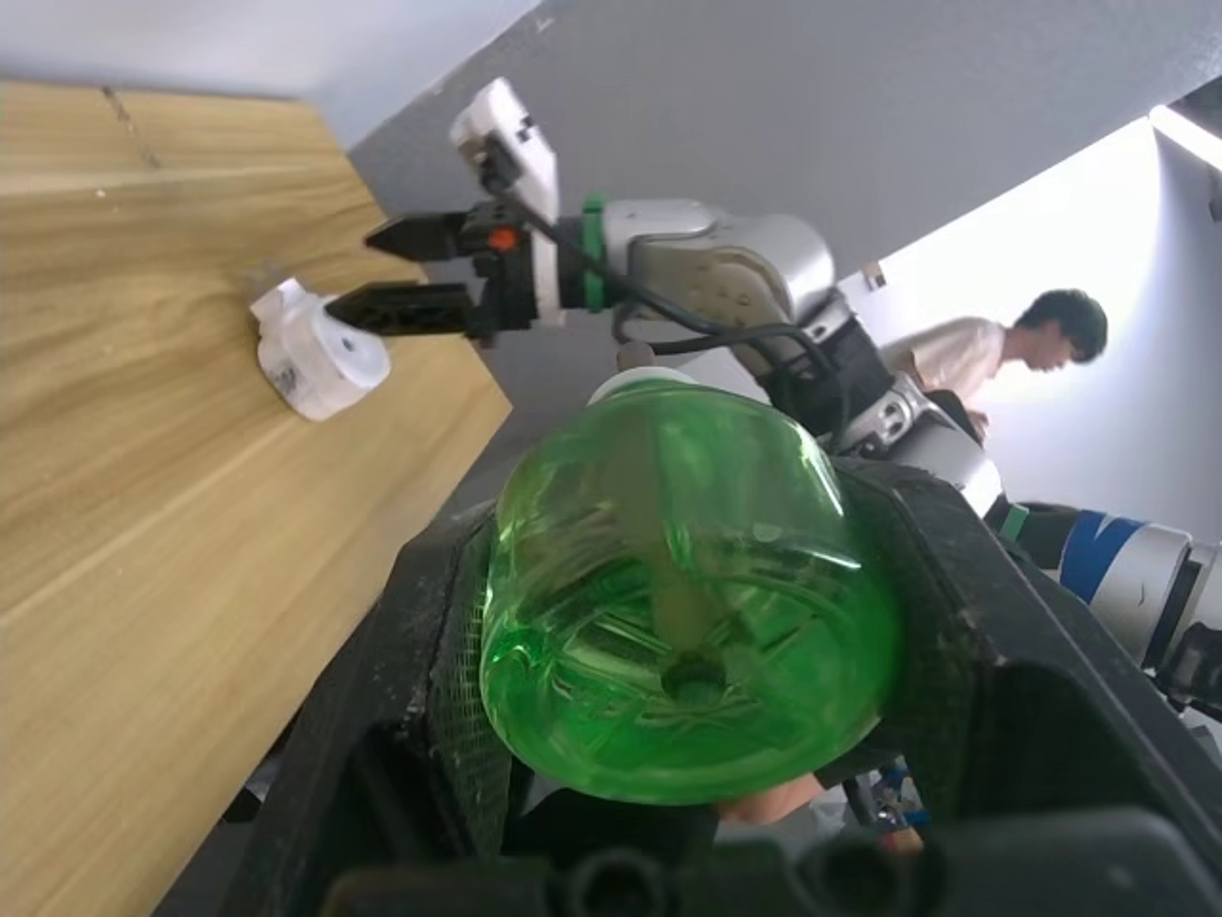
(1) Judging by the image, how wide do you think the heater at 314,352 is?
Solution: About 4.4 centimetres
(2) The heater at 314,352: how long?
Solution: About 7.3 centimetres
(3) Please estimate how far the heater at 314,352 lies from the small green bottle at 688,610.
Solution: About 34.0 centimetres
